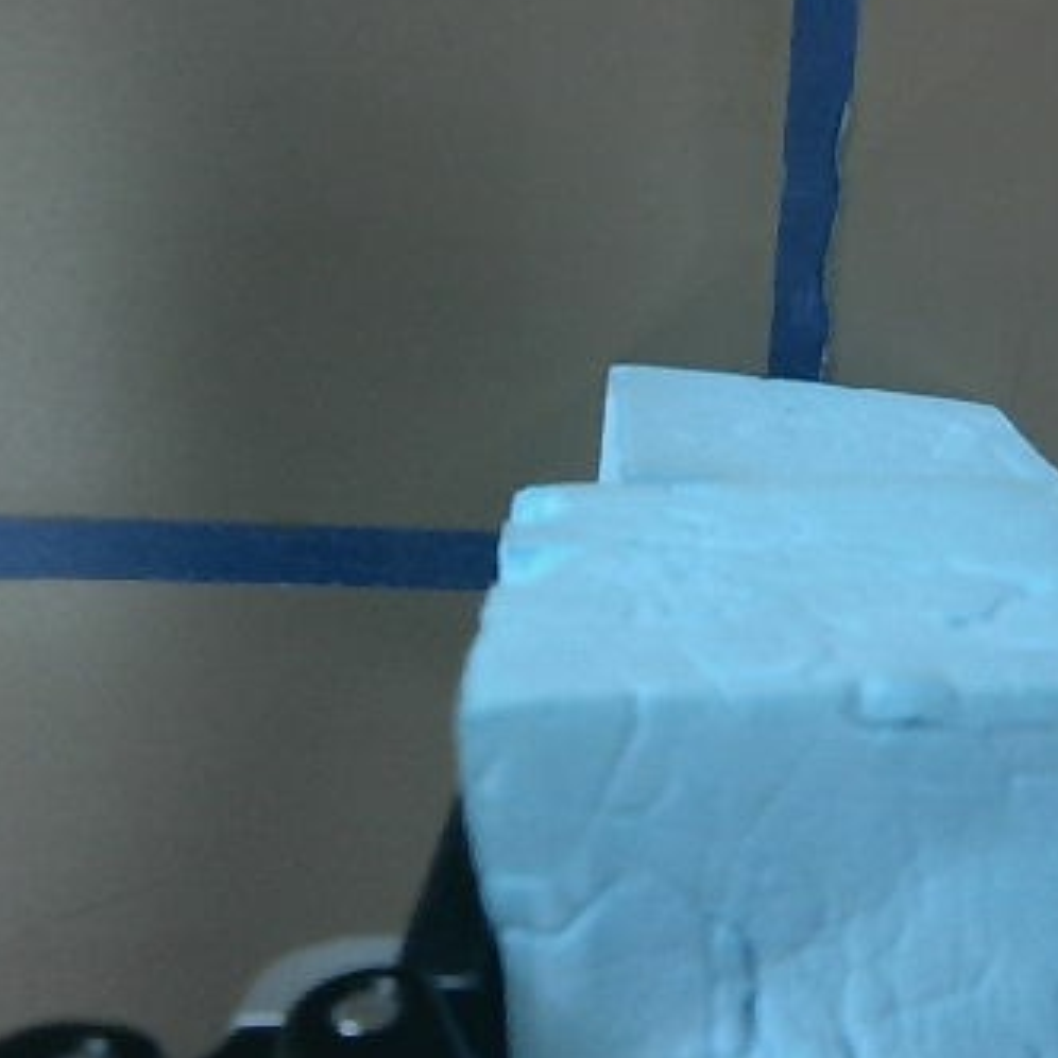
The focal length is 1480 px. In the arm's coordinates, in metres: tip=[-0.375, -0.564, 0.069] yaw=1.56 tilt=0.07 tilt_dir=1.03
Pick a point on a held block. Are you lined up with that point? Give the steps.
Held block: pixel (833, 788)
Going straight down, the gripper lands at: (811, 842)
Gap right in the picture ≈ -0.001 m
Gap up in the picture ≈ 0.023 m
Picture right, in the arm's axes = (cos(yaw), sin(yaw)) = (cos(1.56), sin(1.56)) = (0.011, 1.000)
Picture up, in the arm's axes = (-sin(yaw), cos(yaw)) = (-1.000, 0.011)
Move = gap right × picture right + gap up × picture up = -0.001 × (0.011, 1.000) + 0.023 × (-1.000, 0.011) = (-0.023, -0.001) m
New position = tip + move = (-0.375, -0.564) + (-0.023, -0.001) = (-0.398, -0.565) m
Distance to move = √((-0.023)² + (-0.001)²) = 0.023 m
Lined up (within 0.02 m)? 0.023 ≥ 0.02, so no
